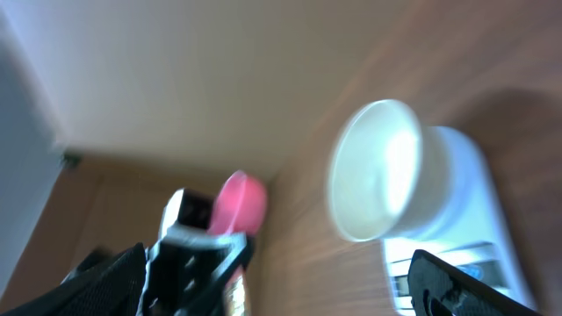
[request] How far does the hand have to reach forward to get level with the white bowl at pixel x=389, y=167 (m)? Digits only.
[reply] 0.274
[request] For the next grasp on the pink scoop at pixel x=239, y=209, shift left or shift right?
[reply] left
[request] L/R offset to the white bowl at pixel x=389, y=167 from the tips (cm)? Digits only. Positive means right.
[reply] +14.9
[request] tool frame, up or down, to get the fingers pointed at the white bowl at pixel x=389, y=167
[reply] down
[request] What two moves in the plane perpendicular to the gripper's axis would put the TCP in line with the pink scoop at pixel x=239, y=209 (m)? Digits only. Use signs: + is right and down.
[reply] [-0.037, +0.084]
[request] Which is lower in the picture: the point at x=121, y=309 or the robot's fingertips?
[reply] The point at x=121, y=309.
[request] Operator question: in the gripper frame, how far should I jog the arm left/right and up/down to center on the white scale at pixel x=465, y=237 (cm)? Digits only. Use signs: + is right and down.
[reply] [+18.5, +11.7]
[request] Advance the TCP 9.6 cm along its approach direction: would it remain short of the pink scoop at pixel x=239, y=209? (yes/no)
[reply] Yes.
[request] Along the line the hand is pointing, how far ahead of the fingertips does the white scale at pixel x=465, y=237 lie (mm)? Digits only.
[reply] 151
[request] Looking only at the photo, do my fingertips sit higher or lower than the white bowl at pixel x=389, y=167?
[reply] Lower.
